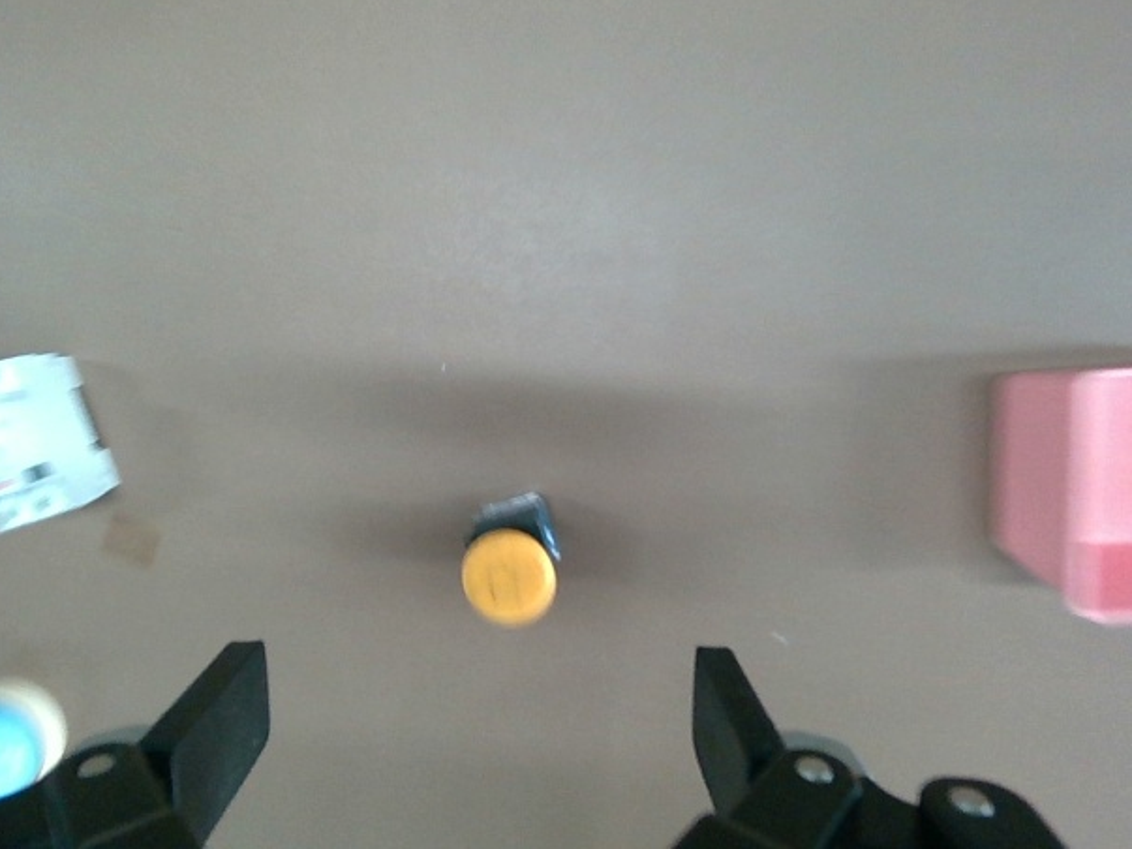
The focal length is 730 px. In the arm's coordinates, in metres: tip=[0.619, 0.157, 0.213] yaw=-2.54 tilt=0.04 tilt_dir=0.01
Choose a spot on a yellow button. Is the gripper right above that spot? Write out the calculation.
Yellow button: at (507, 575)
Going straight down, the gripper lands at: (526, 477)
Gap right in the picture ≈ -0.005 m
Gap up in the picture ≈ -0.027 m
Picture right, in the arm's axes = (cos(yaw), sin(yaw)) = (cos(-2.54), sin(-2.54)) = (-0.824, -0.566)
Picture up, in the arm's axes = (-sin(yaw), cos(yaw)) = (0.566, -0.824)
Move = gap right · picture right + gap up · picture up = -0.005 · (-0.824, -0.566) + (-0.027) · (0.566, -0.824) = (-0.011, 0.025) m
Goal = tip + move = (0.619, 0.157) + (-0.011, 0.025) = (0.608, 0.182) m
Distance to move = √((-0.011)² + 0.025²) = 0.027 m
Lined up (within 0.02 m)? 0.027 ≥ 0.02, so no
